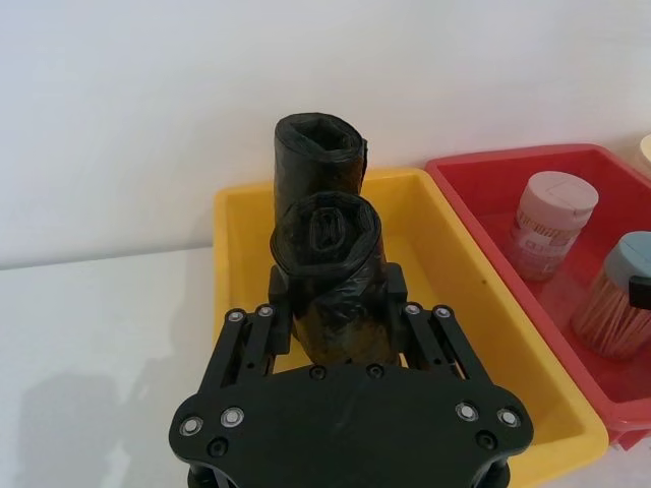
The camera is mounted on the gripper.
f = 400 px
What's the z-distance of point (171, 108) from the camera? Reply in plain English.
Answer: Estimated at 31.2cm.
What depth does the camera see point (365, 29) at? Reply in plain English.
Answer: Estimated at 29.7cm.
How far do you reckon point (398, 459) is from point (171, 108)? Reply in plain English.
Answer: Estimated: 30.4cm.
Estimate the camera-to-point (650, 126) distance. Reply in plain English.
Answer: Maybe 40.2cm.
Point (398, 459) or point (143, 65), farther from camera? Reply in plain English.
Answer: The farther one is point (143, 65).
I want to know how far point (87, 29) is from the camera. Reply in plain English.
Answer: Looks like 26.6cm.
